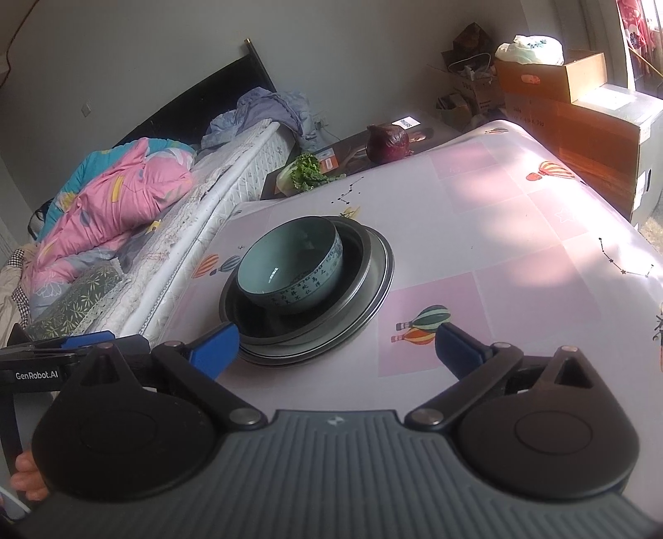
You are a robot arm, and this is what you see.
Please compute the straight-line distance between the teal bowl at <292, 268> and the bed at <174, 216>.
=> approximately 52.5 cm
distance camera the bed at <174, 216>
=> approximately 71.9 cm
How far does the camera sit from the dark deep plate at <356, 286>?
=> approximately 25.4 cm
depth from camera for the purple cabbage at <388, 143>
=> approximately 62.4 cm
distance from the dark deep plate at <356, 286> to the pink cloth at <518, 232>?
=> approximately 19.4 cm
